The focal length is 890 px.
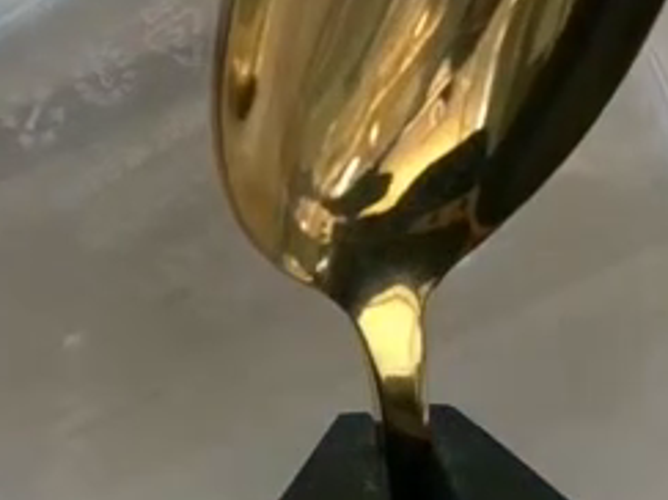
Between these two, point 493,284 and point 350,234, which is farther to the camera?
point 493,284

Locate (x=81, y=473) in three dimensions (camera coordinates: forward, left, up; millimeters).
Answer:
(116, 34, -30)

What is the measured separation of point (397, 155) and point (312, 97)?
0.011 m

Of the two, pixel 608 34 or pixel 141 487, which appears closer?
pixel 608 34

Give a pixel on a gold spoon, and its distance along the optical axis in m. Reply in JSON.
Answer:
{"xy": [449, 12], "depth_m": 0.091}

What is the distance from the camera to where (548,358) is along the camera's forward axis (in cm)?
12.2

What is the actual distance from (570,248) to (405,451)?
0.137 ft

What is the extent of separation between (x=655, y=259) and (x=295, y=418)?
5.3 cm

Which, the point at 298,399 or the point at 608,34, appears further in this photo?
the point at 298,399

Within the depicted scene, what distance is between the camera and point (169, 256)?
0.369 ft

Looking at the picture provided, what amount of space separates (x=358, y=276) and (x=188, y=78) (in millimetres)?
33

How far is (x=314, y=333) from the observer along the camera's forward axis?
0.384ft

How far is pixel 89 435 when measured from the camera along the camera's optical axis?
0.115 meters

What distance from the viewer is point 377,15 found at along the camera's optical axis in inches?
3.59

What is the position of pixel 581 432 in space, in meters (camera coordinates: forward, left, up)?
(0.125, -0.035, -0.026)

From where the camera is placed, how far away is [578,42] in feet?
0.304

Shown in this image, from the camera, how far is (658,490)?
0.421ft

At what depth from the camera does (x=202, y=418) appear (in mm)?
117
